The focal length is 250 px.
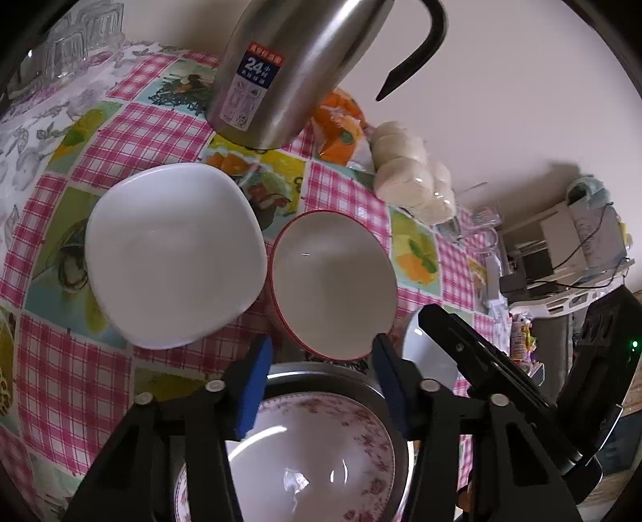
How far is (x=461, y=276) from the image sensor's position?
403 mm

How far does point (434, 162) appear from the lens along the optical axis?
0.325 meters

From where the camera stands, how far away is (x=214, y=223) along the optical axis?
17.3cm

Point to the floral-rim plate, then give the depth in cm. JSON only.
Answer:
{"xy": [321, 454], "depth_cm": 16.3}

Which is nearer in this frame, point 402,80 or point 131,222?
point 131,222

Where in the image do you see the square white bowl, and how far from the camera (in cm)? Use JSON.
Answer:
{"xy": [173, 257], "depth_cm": 17.3}

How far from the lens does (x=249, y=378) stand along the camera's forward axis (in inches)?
3.20

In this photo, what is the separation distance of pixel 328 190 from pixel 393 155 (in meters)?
0.108

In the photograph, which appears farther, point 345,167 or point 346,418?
point 345,167

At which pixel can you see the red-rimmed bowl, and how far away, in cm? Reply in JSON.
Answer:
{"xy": [333, 281], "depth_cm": 23.5}

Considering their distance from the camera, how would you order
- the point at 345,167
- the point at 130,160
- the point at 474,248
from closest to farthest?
the point at 130,160, the point at 345,167, the point at 474,248

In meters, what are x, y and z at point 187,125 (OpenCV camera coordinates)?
(-0.144, -0.164, 0.203)

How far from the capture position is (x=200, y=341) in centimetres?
17.0

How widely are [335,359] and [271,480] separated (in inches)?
4.68

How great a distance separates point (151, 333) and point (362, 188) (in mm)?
295

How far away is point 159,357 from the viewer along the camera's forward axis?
149 millimetres

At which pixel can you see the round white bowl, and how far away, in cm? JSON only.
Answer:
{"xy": [429, 357], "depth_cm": 27.1}

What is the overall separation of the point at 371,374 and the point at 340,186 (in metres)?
0.223

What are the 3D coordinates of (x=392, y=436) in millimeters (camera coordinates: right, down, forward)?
(62, 136, 171)

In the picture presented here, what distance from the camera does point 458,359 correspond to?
0.401 feet

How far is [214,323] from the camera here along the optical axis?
0.123 meters
